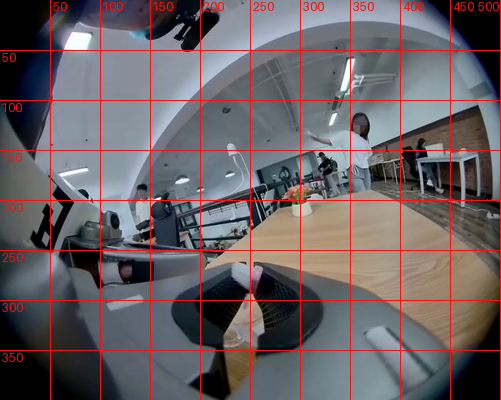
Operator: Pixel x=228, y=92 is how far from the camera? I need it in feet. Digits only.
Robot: 6.9
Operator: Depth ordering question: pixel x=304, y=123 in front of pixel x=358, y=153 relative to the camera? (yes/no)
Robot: No.
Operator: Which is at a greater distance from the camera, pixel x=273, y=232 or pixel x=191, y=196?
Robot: pixel x=191, y=196
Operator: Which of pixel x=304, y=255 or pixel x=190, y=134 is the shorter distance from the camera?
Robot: pixel x=304, y=255
